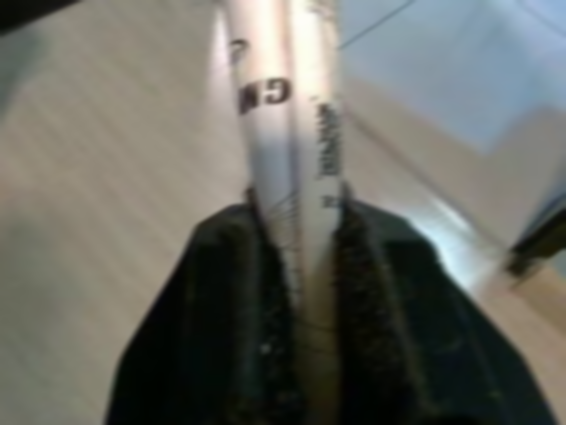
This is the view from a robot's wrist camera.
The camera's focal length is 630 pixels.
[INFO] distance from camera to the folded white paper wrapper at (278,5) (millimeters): 84
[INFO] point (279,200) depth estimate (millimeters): 81
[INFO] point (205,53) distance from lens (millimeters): 995
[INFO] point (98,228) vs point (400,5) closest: point (98,228)
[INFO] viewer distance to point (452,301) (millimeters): 71
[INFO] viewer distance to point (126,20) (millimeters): 994
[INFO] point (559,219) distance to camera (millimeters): 829
